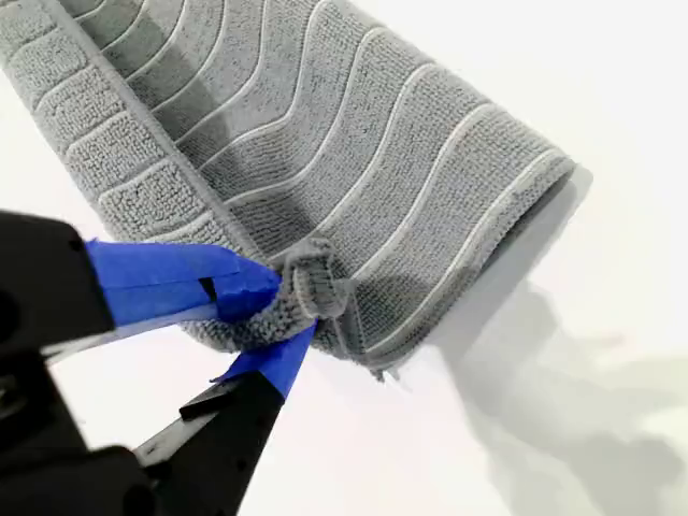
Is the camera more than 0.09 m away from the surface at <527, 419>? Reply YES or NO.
YES

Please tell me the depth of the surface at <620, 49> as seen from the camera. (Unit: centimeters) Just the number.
14.1

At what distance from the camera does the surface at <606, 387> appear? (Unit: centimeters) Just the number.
16.7

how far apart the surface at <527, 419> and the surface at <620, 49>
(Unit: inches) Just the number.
5.1

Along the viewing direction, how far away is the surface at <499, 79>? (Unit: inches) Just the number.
6.4

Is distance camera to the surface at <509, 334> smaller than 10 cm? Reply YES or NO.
NO

